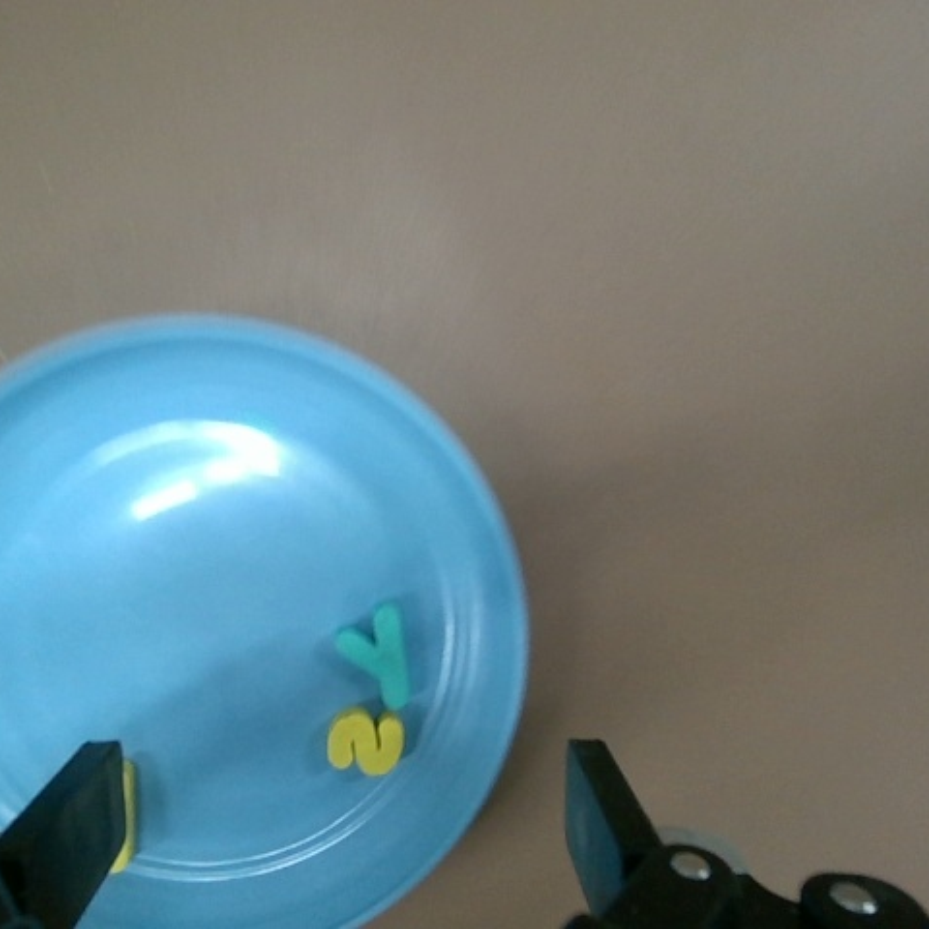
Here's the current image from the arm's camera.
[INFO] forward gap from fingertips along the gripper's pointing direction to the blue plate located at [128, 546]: 2.9 inches
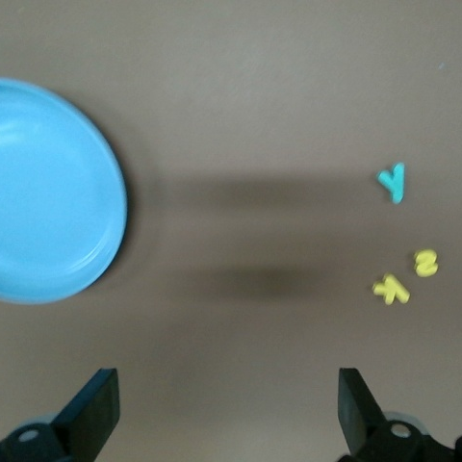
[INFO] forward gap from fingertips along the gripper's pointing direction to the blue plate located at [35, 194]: 7.2 inches
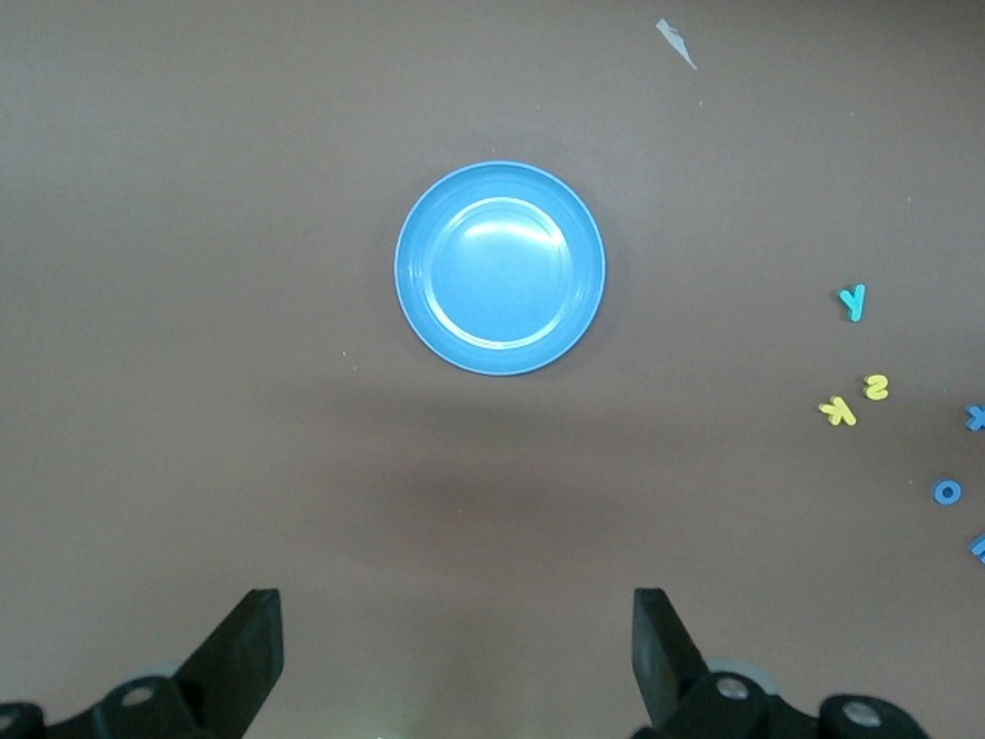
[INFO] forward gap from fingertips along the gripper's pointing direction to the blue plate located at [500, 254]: 16.4 inches
